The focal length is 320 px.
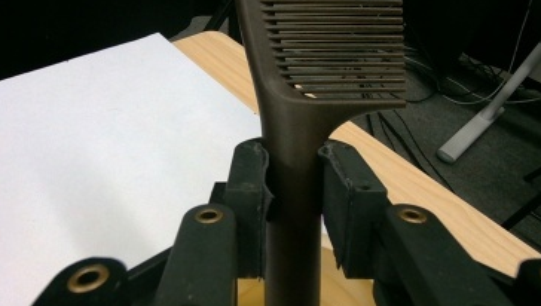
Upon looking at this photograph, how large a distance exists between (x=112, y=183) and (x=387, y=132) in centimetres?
125.9

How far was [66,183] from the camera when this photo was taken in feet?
0.877

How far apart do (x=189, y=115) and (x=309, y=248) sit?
27.0 cm

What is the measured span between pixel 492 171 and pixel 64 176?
1.440 m

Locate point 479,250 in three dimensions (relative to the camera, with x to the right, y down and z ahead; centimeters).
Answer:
(18.6, 8.7, 29.1)

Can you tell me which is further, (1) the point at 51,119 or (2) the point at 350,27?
(1) the point at 51,119

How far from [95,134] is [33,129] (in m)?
0.058

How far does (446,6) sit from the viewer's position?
1.345 metres

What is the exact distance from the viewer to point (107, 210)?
255 millimetres

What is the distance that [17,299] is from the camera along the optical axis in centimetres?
20.7

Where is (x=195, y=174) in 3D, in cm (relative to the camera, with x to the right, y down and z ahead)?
(-6.7, 1.9, 28.7)

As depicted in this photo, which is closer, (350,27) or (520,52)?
(350,27)

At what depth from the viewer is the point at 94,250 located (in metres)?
0.233

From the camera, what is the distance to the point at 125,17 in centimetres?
85.5

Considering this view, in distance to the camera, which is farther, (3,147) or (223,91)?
(223,91)

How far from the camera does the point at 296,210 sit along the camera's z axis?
91 millimetres

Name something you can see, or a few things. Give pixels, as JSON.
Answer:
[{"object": "dark comb", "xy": [323, 36]}]

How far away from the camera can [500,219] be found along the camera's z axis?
1.122m
